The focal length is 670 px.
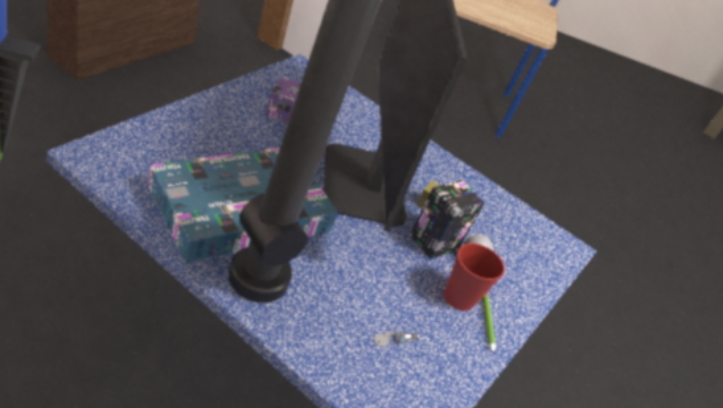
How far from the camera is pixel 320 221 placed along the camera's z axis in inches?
47.93

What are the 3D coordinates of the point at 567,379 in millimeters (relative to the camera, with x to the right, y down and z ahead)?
(611, 523, 2027)

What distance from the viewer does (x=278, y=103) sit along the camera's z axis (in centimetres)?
145.0

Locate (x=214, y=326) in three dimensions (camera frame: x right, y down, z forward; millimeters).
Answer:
(-397, 333, 1790)

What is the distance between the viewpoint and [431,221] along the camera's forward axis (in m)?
1.257

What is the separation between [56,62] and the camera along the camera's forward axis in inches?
95.85

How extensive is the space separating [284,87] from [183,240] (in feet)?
1.644

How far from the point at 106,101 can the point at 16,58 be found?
1.885 metres

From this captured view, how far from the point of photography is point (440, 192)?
1.231m

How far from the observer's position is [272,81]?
62.41 inches

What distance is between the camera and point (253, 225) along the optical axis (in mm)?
1015

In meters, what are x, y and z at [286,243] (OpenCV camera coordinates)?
(-0.114, 0.060, 1.012)

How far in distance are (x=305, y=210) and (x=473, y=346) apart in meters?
0.375

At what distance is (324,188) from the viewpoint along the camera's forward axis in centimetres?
133.6

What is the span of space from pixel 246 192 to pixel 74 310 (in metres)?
0.796

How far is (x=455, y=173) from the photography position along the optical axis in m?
1.518
